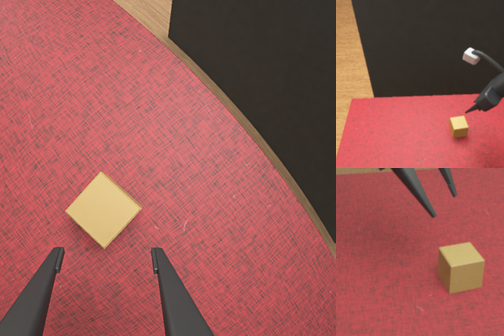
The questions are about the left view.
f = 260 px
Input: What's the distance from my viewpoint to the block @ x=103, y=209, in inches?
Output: 8.5
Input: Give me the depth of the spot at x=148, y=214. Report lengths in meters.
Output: 0.267
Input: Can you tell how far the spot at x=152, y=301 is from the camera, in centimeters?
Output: 25.7
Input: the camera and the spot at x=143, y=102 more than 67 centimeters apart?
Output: No.
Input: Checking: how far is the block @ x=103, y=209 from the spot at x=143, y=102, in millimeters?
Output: 130
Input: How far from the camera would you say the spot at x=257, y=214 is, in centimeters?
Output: 27.7
